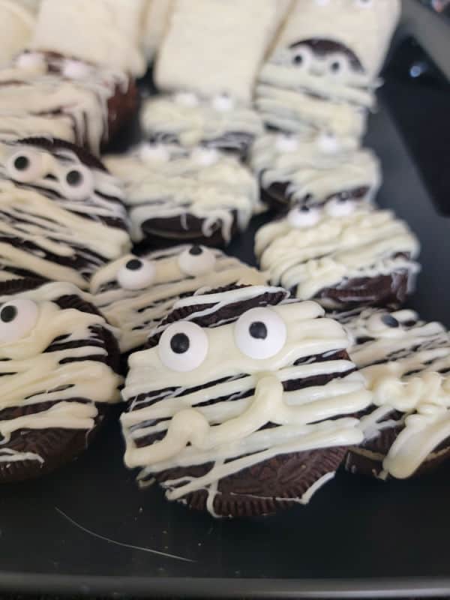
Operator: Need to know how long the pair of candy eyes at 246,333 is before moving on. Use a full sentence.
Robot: The physical length of the pair of candy eyes at 246,333 comes to roughly 2.5 cm.
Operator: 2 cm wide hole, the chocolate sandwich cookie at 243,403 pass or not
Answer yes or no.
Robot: No
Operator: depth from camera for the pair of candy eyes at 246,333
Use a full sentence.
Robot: The pair of candy eyes at 246,333 lies at roughly 14.9 cm from the camera.
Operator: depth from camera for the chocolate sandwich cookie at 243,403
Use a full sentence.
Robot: Relative to the camera, the chocolate sandwich cookie at 243,403 sits at a depth of 15.1 cm.
